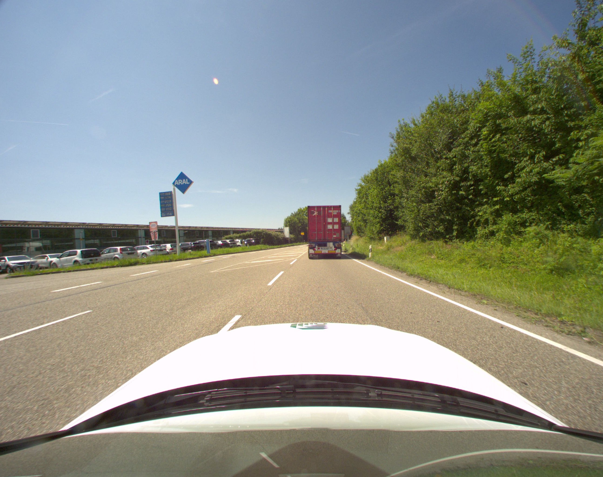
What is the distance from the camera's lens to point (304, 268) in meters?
11.5

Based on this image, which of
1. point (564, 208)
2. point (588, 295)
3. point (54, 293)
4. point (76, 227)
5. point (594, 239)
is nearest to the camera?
point (588, 295)

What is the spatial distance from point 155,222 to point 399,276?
65.0 ft

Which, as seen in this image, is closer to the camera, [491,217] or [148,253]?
[491,217]

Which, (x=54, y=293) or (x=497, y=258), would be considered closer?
(x=54, y=293)

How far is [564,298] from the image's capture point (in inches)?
182

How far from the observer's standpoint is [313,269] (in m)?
11.1

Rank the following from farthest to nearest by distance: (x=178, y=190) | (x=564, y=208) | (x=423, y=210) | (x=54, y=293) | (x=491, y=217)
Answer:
(x=178, y=190)
(x=423, y=210)
(x=491, y=217)
(x=564, y=208)
(x=54, y=293)

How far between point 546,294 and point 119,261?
22.5m

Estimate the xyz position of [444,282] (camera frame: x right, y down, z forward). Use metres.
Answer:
(4.35, 1.40, 7.08)

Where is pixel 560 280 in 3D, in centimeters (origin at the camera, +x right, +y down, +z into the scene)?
(682, 115, 605)

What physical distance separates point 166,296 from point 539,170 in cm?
1230

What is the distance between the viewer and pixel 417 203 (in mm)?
14636

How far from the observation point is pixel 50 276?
1422cm

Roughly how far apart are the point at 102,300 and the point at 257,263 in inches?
335

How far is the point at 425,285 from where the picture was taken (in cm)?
729

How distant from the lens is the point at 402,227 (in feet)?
70.1

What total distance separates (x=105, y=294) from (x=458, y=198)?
49.4ft

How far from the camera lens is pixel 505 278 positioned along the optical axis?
712 centimetres

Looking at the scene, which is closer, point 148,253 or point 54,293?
point 54,293

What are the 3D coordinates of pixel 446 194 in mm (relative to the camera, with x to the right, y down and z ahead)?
(7048, -2106, 11264)

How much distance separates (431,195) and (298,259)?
31.2 feet

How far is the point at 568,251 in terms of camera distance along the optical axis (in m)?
6.63
